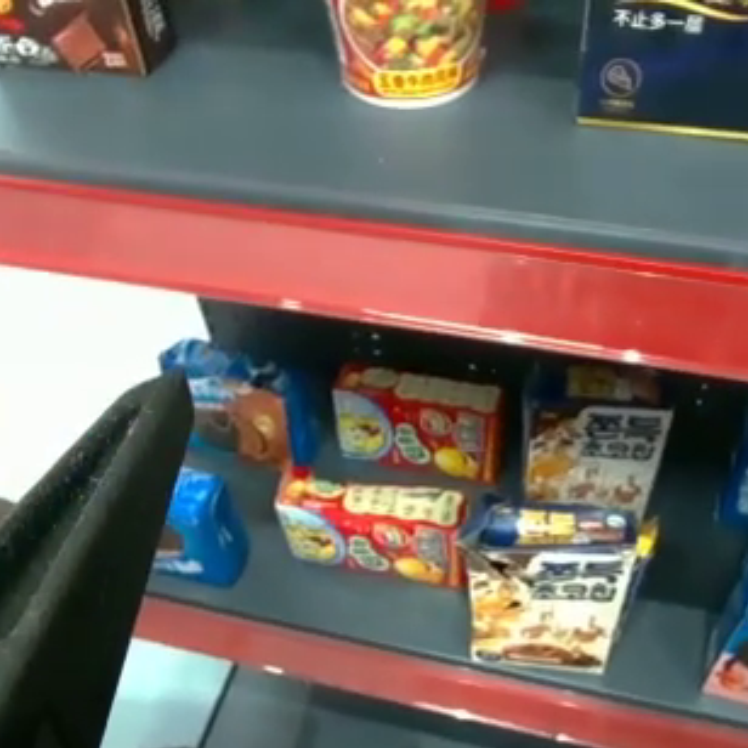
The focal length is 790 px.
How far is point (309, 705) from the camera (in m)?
0.999
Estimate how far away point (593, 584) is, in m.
0.523
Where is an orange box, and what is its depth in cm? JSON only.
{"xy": [380, 530], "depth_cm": 60.4}
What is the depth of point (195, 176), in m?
0.324
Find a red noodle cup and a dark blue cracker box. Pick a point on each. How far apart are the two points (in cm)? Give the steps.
Red noodle cup: at (406, 40), depth ≈ 33.5 cm
Dark blue cracker box: at (202, 547), depth ≈ 61.1 cm
Offset across the image ≈ 30.3 cm
Depth offset = 61.1 - 33.5 = 27.6 cm
Distance = sqrt(offset across the image^2 + depth offset^2) = sqrt(30.3^2 + 27.6^2) = 41.0 cm
